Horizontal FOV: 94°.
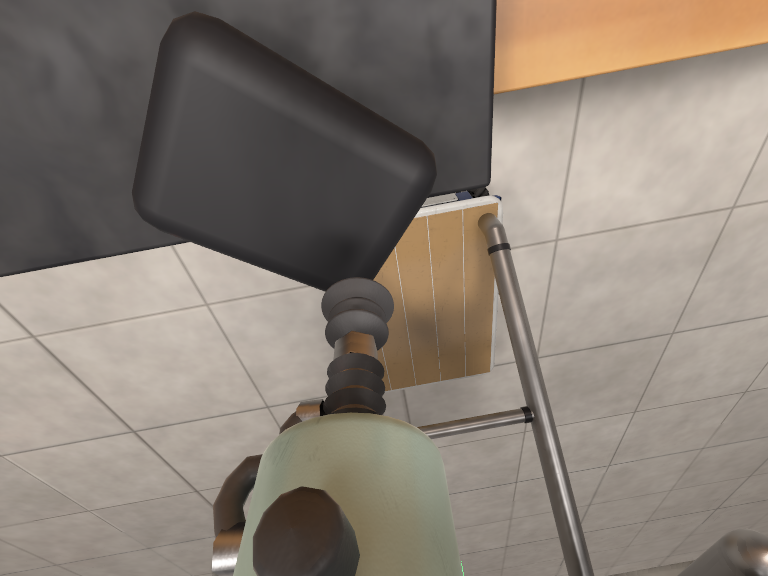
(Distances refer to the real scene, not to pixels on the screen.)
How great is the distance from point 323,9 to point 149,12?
0.07m

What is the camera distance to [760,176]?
1150 mm

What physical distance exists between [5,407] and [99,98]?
1.93 metres

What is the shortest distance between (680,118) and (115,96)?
133.2 centimetres

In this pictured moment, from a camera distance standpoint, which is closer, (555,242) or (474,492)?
(555,242)

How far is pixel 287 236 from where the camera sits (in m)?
0.18

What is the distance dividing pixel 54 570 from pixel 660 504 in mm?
4354

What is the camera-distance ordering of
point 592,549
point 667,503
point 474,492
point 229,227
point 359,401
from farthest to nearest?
point 592,549 > point 667,503 > point 474,492 > point 229,227 > point 359,401

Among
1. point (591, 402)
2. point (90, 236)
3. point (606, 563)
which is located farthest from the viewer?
point (606, 563)

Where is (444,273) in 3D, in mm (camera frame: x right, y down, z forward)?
(180, -43, 1073)

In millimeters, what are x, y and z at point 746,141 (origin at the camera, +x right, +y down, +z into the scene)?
(1078, -436, 1074)

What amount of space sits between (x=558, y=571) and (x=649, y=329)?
11.458ft

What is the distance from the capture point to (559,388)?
68.33 inches

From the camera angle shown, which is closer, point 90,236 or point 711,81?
point 90,236

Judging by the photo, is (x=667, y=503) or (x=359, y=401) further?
(x=667, y=503)

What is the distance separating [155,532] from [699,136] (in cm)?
321.9

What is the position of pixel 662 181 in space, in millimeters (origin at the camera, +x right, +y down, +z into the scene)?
(867, -332, 1124)

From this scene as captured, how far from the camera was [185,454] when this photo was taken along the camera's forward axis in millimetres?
1737

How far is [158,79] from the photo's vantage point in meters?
0.14

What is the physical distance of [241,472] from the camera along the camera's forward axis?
8.1cm

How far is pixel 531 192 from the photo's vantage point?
1100 millimetres

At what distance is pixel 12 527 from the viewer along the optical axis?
1.98m

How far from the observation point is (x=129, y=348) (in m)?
1.30
